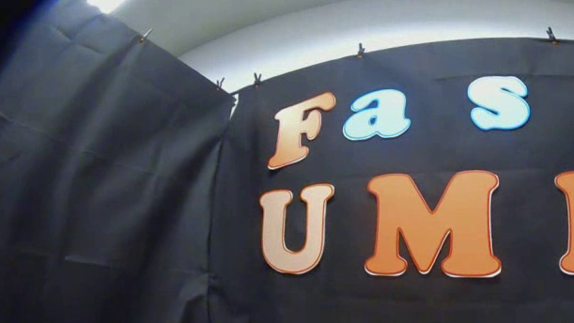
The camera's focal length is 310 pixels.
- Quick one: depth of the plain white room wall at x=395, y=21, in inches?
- 63.4in
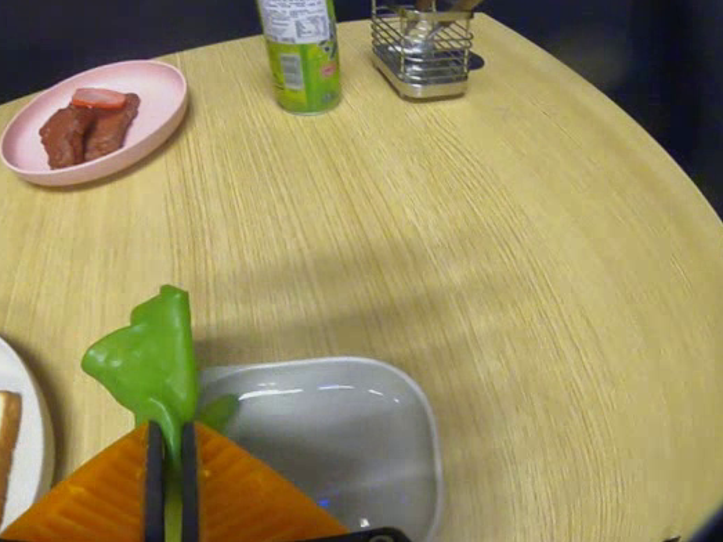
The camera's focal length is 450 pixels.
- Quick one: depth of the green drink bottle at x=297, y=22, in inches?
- 11.6in
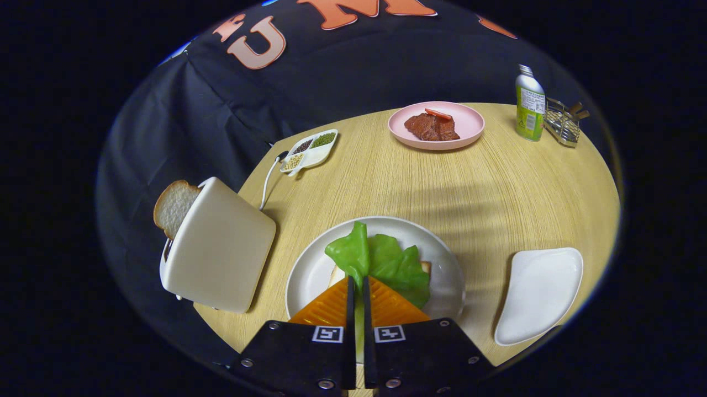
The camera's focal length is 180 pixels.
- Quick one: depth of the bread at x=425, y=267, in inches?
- 6.5in
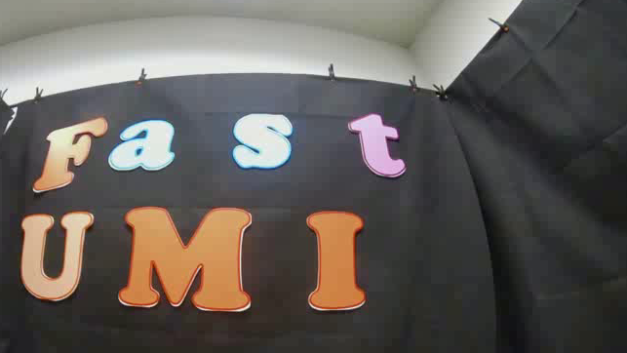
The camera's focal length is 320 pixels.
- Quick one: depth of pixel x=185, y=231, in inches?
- 33.6in
